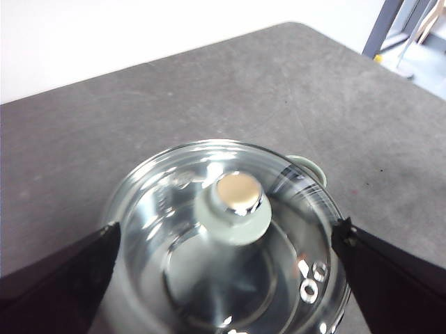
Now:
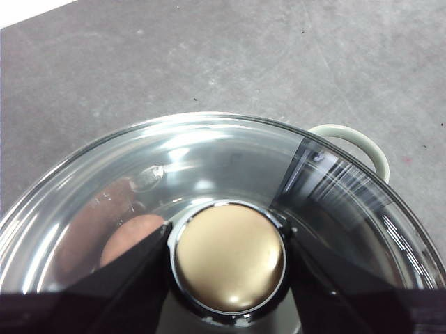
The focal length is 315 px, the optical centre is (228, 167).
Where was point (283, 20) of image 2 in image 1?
[272, 93]
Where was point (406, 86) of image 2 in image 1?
[357, 143]
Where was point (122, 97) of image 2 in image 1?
[156, 137]
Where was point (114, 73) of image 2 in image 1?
[151, 120]
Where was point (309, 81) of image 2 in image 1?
[289, 135]
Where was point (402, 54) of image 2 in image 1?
[356, 121]
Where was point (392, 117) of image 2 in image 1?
[346, 163]
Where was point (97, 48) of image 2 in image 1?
[139, 102]
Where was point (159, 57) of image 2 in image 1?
[182, 111]
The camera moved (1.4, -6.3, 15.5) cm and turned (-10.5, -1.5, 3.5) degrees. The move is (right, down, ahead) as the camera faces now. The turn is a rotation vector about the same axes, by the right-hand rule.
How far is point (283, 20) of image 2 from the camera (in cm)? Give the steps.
In image 1: (272, 93)
Lens distortion: small
With the camera's turn undone = (272, 93) rotated by (10.5, 1.5, -3.5) degrees = (277, 25)
Shift in x = 277 − 283 = -6 px, too small to triangulate
Depth ≈ 52.6 cm
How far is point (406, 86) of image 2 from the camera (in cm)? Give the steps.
In image 1: (357, 143)
Lens distortion: small
With the camera's turn undone = (357, 143) rotated by (10.5, 1.5, -3.5) degrees = (368, 74)
Shift in x = 368 − 406 = -38 px
Pixels from centre = 368 − 228 = 140 px
Depth = (focal length × move right − pixels from centre × move ahead) / shift = (315 × 1.4 − 140 × 15.5) / (-38) = (441 − 2170) / (-38) = -1729 / (-38) = 45.5 cm
